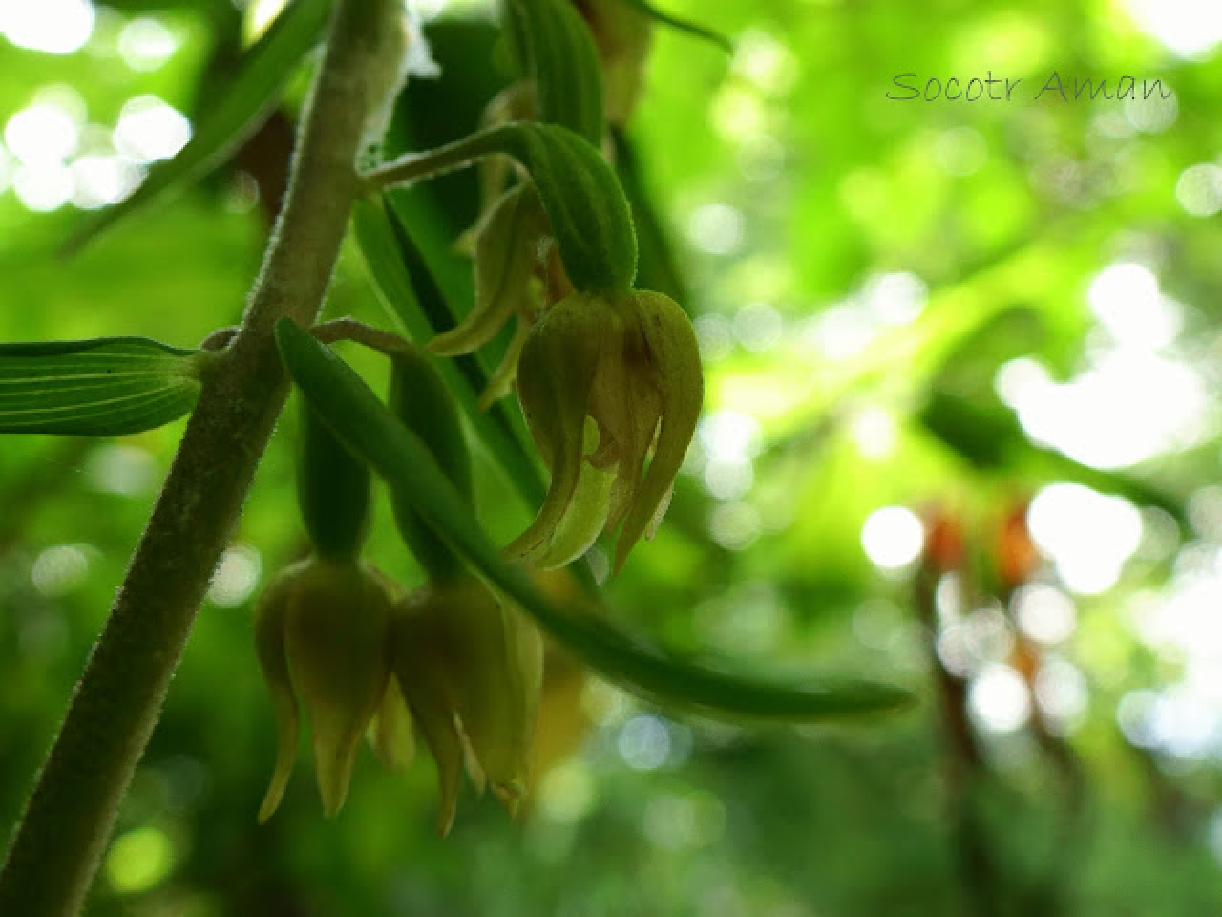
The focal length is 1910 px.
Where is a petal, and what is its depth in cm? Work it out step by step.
Location: (674, 409)
Edge pixels: (617, 570), (678, 306)
Apparent size = √((678 - 617)² + (570 - 306)²) = 271 px
Actual size ≈ 1.2 cm
Distance from the camera = focal length × actual size / apparent size = 1910 × 1.2 / 271 = 8.5 cm
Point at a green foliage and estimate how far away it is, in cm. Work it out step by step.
Location: (558, 623)
Edge pixels: (277, 342), (884, 709)
Apparent size = √((884 - 277)² + (709 - 342)²) = 709 px
Actual size ≈ 2.8 cm
Distance from the camera = focal length × actual size / apparent size = 1910 × 2.8 / 709 = 7.5 cm
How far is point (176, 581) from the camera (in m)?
0.084
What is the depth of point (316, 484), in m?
0.093
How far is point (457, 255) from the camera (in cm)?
10.9
